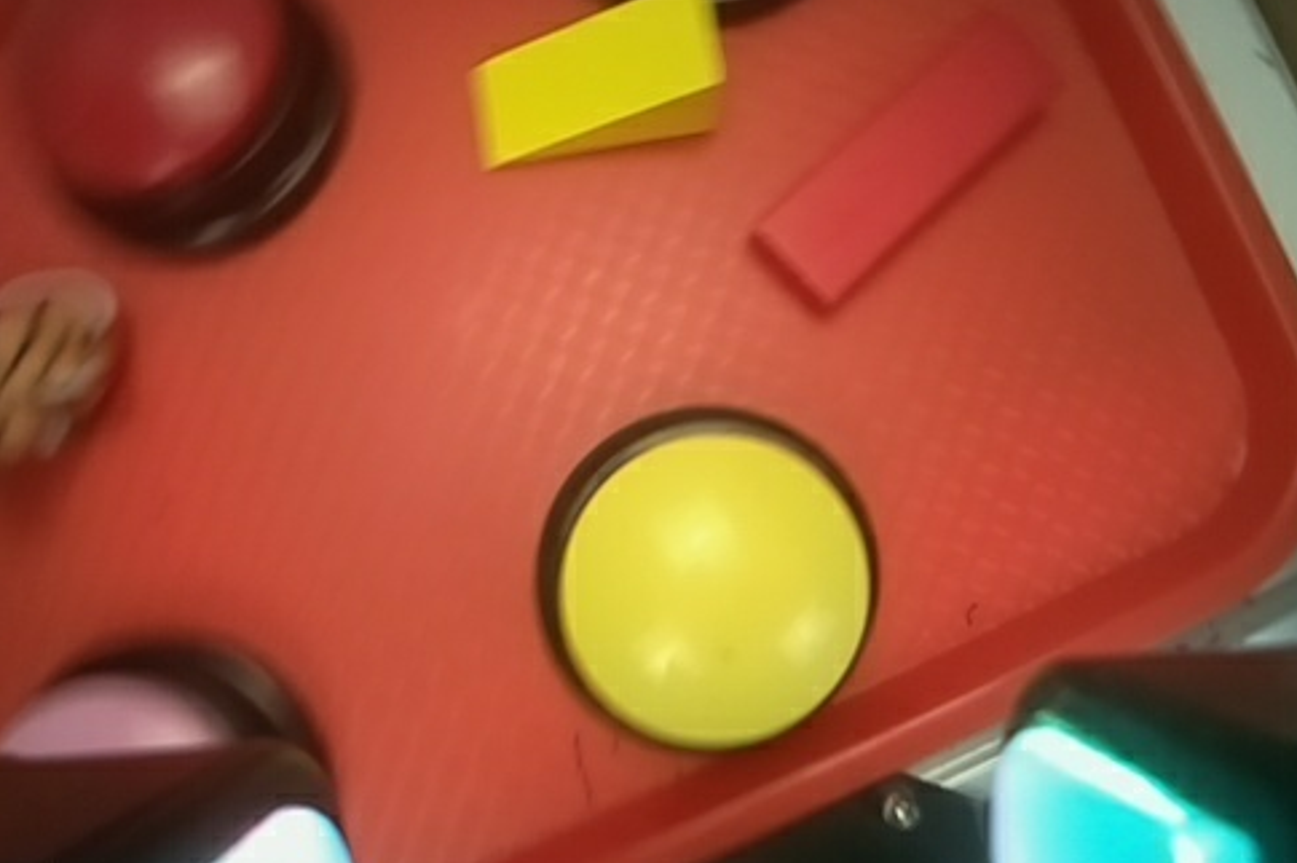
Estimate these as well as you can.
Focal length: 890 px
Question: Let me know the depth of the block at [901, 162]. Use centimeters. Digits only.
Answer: 24

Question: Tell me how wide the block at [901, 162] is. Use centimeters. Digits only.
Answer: 3

